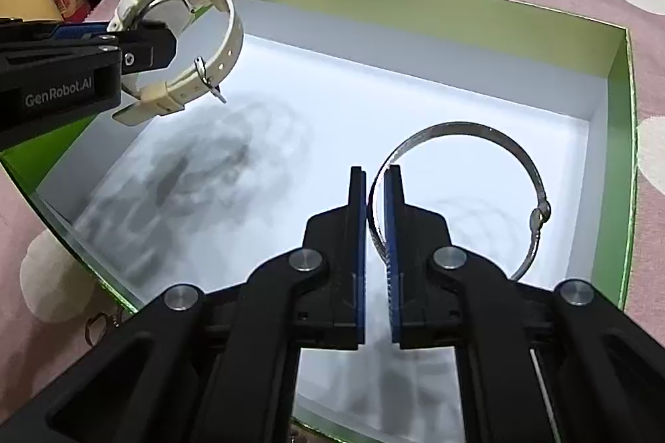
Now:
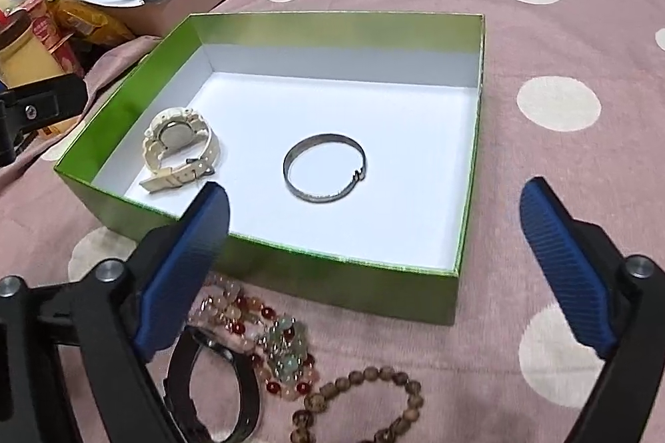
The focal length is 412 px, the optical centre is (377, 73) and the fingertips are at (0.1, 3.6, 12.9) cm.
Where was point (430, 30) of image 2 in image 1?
[551, 33]
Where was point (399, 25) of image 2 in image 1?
[508, 18]
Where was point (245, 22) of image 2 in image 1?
out of view
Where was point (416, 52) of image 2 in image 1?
[522, 59]
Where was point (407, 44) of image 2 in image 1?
[513, 45]
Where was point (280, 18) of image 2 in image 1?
out of view
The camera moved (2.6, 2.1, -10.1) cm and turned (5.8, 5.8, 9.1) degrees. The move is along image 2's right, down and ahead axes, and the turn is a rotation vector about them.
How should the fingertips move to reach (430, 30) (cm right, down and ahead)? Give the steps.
Same point in image 1: (551, 33)
Lens distortion: too large to triangulate
Depth ≈ 31.5 cm
Right of the camera = (x − centre x) × depth / focal length = (430 − 377) × 31.5 / 412 = 4.1 cm
Down from the camera = (y − centre y) × depth / focal length = (30 − 73) × 31.5 / 412 = -3.3 cm
From the fingertips = (right, down, depth) − fingertips = (4.1, -3.3, 31.5) − (0.1, 3.6, 12.9) = (4.0, -6.9, 18.6) cm
Would closing now pinch that exact spot? no
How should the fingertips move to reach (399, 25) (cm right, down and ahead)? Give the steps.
Same point in image 1: (508, 18)
Lens distortion: small
With the camera's turn undone = (508, 18) rotated by (-5.8, -5.8, -9.1) degrees = (456, 45)
Parallax in x = 456 − 399 = 57 px
Pixels from centre = 456 − 377 = 79 px
Depth = (focal length × move right − pixels from centre × move ahead) / parallax = (412 × 2.6 − 79 × (-10.1)) / 57 = (1071.2 − (-797.9)) / 57 = 1869.1 / 57 = 32.8 cm
Right of the camera = (x − centre x) × depth / focal length = (399 − 377) × 32.8 / 412 = 1.8 cm
Down from the camera = (y − centre y) × depth / focal length = (25 − 73) × 32.8 / 412 = -3.8 cm
From the fingertips = (right, down, depth) − fingertips = (1.8, -3.8, 32.8) − (0.1, 3.6, 12.9) = (1.7, -7.4, 19.9) cm
Would closing now pinch that exact spot? no
